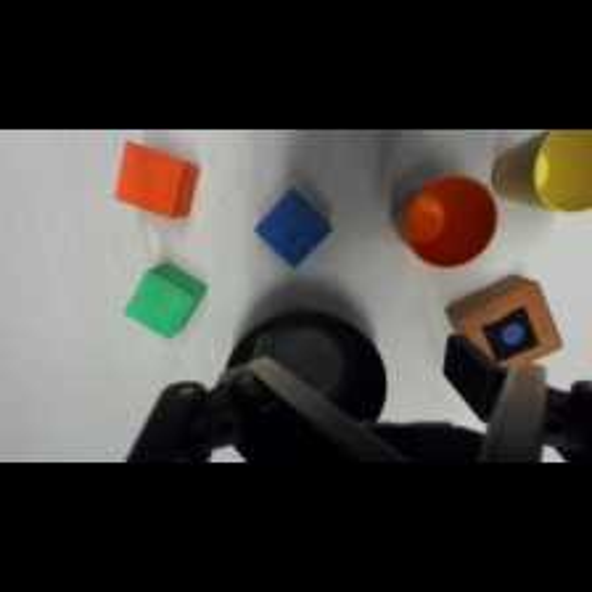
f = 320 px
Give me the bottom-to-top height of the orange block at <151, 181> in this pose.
approx. 4.9 cm

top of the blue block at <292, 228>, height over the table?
approx. 4.8 cm

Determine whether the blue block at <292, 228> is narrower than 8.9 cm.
yes

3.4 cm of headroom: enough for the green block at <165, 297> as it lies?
no

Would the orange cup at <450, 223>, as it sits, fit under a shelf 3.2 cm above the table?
no

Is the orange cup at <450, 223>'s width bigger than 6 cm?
yes

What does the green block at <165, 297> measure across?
approx. 5.8 cm

